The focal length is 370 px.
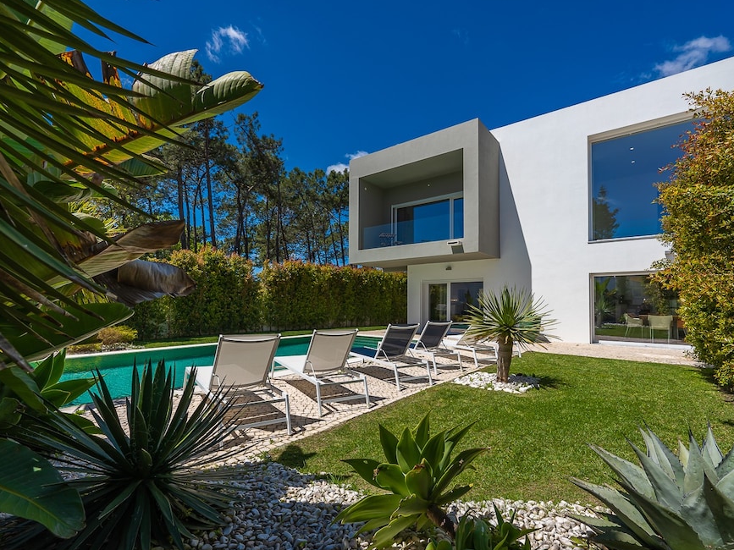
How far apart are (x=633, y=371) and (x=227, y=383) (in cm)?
844

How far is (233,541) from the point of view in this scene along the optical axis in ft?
7.44

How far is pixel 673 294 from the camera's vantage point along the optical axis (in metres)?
11.1

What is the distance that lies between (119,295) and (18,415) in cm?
141

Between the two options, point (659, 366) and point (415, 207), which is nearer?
point (659, 366)

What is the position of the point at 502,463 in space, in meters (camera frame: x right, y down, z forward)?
(1.42, 1.98, 3.69)

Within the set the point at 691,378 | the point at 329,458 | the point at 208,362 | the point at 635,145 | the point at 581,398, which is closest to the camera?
the point at 329,458

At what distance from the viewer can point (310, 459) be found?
12.5ft

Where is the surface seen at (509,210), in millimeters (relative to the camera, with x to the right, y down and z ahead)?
(5657, -2496, 14605)

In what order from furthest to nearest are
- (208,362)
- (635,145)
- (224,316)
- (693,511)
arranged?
(224,316)
(635,145)
(208,362)
(693,511)

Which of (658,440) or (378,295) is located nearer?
(658,440)

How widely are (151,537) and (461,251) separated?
514 inches

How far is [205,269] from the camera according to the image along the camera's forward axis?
15.8 meters

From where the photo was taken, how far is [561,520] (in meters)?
2.49

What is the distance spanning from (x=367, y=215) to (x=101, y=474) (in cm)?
1596

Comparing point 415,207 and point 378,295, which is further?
point 378,295

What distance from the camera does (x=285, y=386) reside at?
23.0 ft

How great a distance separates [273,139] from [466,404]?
27.4 m

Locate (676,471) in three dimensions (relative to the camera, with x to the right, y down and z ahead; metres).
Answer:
(1.79, 1.14, 2.01)

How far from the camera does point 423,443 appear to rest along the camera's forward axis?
2.23m

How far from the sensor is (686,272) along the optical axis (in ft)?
21.2

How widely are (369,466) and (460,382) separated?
17.9ft

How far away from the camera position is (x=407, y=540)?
2175 millimetres
